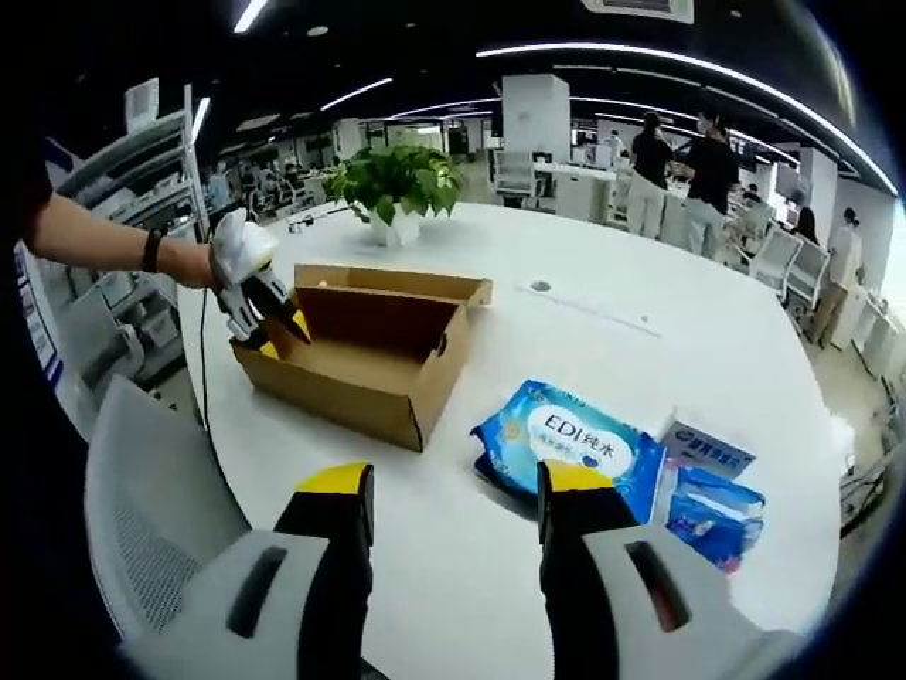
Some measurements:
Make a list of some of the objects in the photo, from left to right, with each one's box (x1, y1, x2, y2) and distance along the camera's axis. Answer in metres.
1. open cardboard box: [232, 265, 493, 452]; 0.413 m
2. white office chair: [245, 188, 268, 221]; 4.379 m
3. white office chair: [276, 177, 314, 212]; 4.744 m
4. green potted plant: [327, 144, 461, 245]; 0.664 m
5. blue wet wipes pack: [471, 381, 665, 523]; 0.267 m
6. white office chair: [494, 152, 535, 205]; 2.982 m

